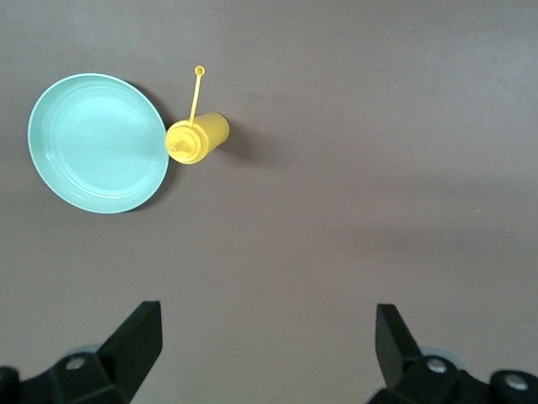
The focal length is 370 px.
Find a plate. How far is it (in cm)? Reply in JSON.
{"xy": [97, 134], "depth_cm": 53.0}
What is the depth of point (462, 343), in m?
0.612
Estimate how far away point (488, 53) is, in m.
0.509
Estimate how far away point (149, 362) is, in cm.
13.8
